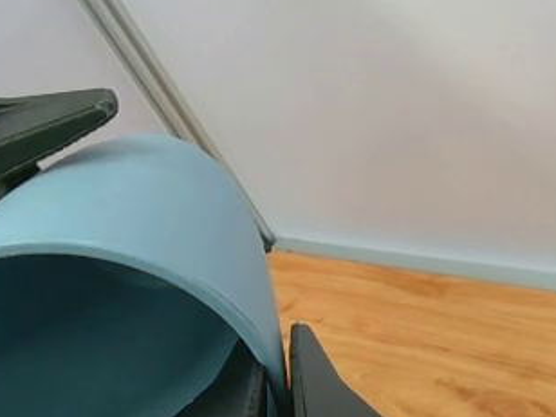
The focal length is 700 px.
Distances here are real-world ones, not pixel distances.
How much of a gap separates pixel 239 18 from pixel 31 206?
0.631 meters

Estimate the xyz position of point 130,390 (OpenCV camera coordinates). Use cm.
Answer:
(-3.8, 4.7, 18.0)

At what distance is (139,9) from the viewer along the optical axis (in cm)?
82.0

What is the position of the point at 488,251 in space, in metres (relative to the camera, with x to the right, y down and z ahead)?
(0.228, 0.047, 0.753)

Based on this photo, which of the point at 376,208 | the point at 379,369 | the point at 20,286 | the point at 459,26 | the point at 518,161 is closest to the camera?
the point at 20,286

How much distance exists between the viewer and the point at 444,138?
2.210ft

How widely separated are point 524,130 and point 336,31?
0.635 ft

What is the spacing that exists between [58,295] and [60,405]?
0.103 feet

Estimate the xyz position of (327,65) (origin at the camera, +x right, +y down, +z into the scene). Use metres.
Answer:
(0.049, -0.140, 0.700)

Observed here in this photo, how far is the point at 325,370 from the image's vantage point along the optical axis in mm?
117

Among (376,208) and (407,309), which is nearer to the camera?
(407,309)

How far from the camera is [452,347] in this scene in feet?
2.270

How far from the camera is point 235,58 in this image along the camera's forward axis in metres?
0.780

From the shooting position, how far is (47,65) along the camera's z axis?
0.802m

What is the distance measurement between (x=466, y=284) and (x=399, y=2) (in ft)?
1.021

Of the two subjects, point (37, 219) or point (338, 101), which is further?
point (338, 101)

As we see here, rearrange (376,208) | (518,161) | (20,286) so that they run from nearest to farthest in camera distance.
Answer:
(20,286) < (518,161) < (376,208)

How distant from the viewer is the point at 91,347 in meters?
0.186

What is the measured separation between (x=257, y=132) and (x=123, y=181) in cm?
71.3

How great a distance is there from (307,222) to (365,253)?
0.100 m

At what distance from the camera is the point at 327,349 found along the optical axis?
775 mm

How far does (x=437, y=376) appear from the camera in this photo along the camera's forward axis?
26.49 inches

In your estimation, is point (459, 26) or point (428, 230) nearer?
point (459, 26)
